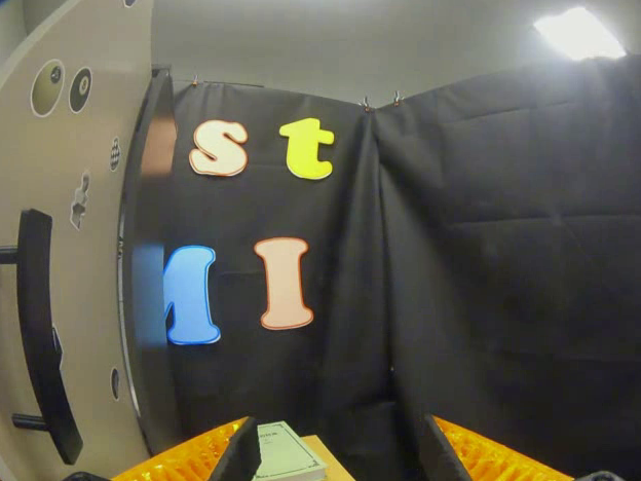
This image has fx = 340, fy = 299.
how far between point (511, 86) and point (504, 135)
Options: 19.4cm | 10.0cm
Answer: 19.4cm
What's the z-distance of point (214, 169) from the camera?
Options: 37.7cm | 60.0cm | 23.6cm | 95.5cm
Answer: 95.5cm
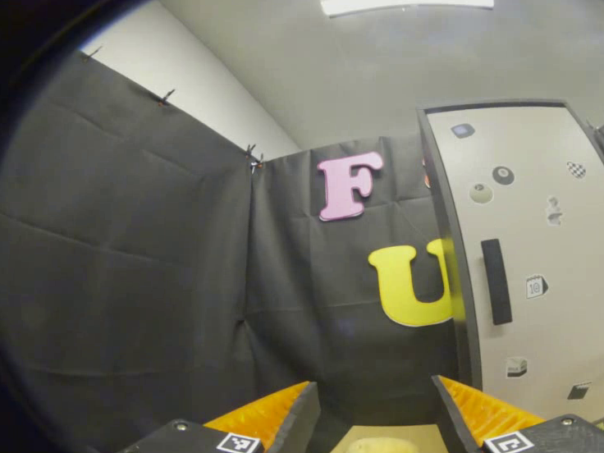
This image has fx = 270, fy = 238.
how far between point (314, 62) and point (570, 274)
Options: 111.4cm | 53.9cm | 230.2cm | 26.1cm
Answer: 230.2cm
What's the z-distance of point (314, 62) from the camera?
Options: 181.2cm | 397.3cm
Answer: 181.2cm
